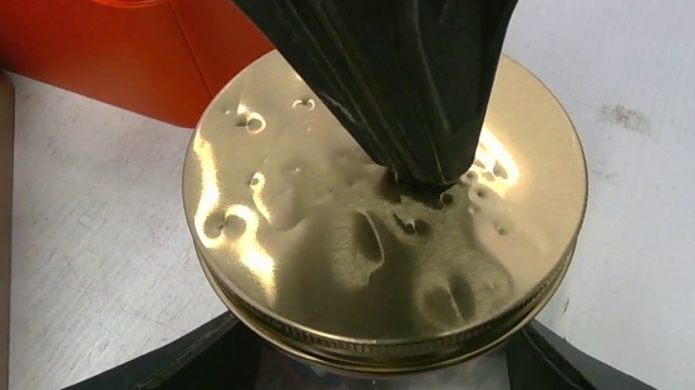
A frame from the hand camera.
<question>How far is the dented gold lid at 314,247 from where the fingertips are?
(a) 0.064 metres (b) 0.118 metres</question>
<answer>a</answer>
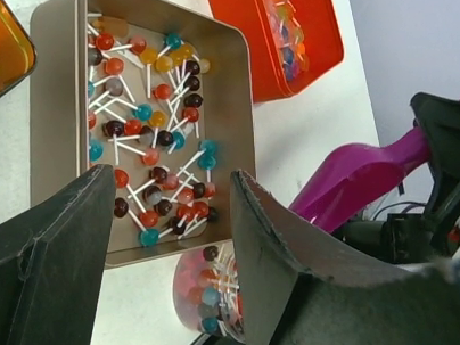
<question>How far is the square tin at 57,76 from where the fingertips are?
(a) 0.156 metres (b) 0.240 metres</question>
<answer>a</answer>
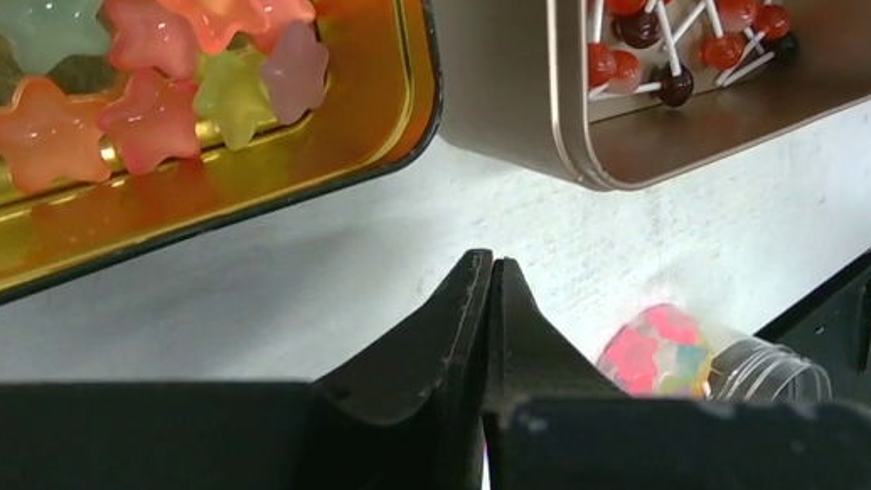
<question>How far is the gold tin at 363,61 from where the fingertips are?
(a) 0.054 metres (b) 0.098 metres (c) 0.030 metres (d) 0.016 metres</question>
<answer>a</answer>
